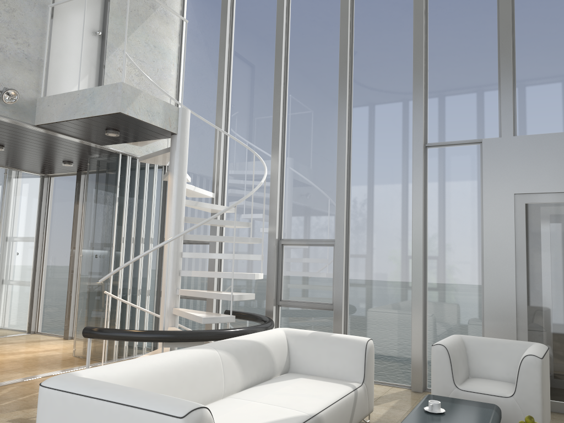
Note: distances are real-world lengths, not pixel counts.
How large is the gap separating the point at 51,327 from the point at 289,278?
14.7 ft

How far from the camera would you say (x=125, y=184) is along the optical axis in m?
6.47

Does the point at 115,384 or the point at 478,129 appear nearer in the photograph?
the point at 115,384

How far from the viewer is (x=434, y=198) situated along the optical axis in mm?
5452

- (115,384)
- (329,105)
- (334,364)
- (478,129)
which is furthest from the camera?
(329,105)

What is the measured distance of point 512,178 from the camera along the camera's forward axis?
197 inches

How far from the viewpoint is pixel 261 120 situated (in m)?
6.63

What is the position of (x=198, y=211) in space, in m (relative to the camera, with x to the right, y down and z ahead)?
(-1.19, 0.00, 6.95)

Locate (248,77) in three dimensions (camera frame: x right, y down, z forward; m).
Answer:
(-0.46, -1.87, 6.81)

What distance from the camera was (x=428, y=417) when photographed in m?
3.05

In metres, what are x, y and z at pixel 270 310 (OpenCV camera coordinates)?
(-0.15, 1.25, 6.12)

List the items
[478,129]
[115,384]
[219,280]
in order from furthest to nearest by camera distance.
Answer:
[219,280], [478,129], [115,384]

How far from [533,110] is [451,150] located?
899mm

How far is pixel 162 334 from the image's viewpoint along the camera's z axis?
4188mm

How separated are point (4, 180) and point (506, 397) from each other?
759 centimetres

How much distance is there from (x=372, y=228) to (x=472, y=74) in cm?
205

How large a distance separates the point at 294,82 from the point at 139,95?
2.28 metres

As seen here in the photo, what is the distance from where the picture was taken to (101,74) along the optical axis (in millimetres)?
6101

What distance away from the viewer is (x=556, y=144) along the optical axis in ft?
15.9

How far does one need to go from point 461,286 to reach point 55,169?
6.32m

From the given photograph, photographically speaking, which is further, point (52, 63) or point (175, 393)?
point (52, 63)

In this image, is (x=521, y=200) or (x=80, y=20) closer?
(x=521, y=200)

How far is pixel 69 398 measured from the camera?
2.27 metres
